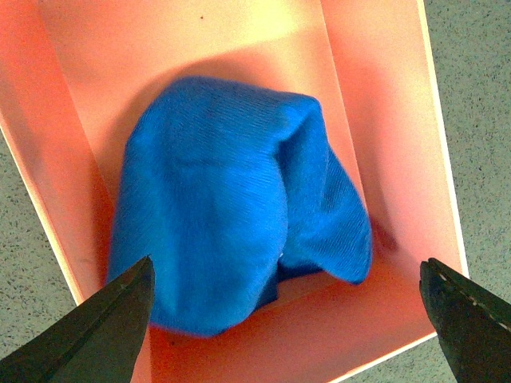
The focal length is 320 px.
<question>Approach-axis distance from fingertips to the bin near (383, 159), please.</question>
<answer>155 mm</answer>
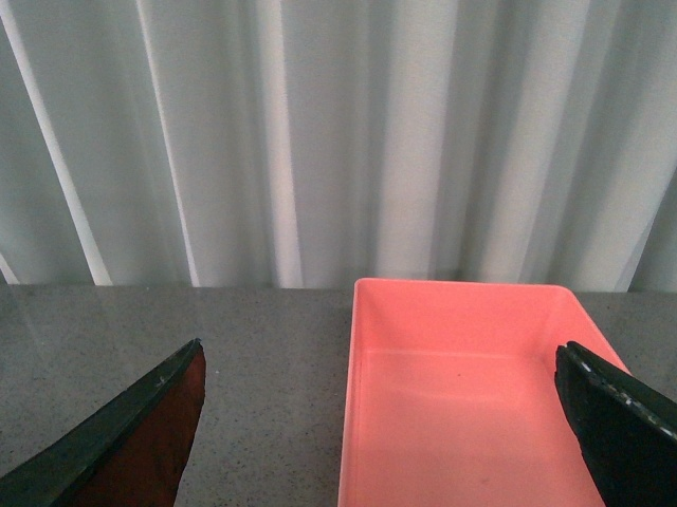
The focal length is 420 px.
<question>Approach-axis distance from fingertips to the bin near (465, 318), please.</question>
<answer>319 mm</answer>
